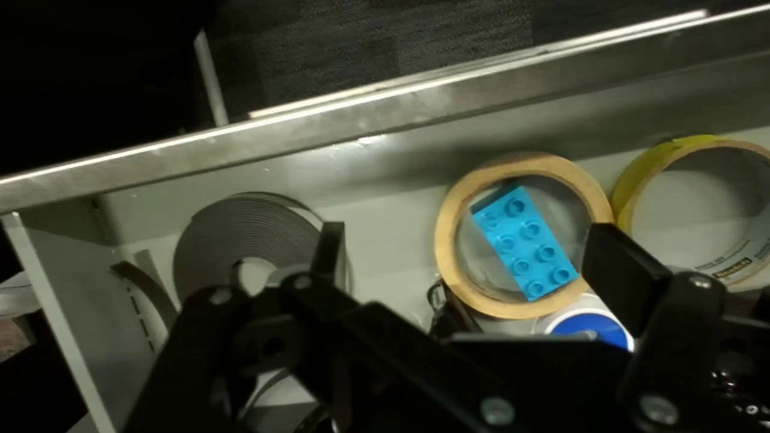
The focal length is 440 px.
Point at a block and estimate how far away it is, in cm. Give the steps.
Pixel: (506, 215)
Edges: (495, 197), (553, 290)
Span in the image = sqrt((553 - 495)^2 + (290 - 197)^2) = 110 px
Actual span ≈ 6.4 cm
Distance from the camera = focal length * actual span / span in the image = 440 * 6.4 / 110 = 25.6 cm
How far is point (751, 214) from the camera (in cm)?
25.6
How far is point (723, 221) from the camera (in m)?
0.260
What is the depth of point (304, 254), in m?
0.286
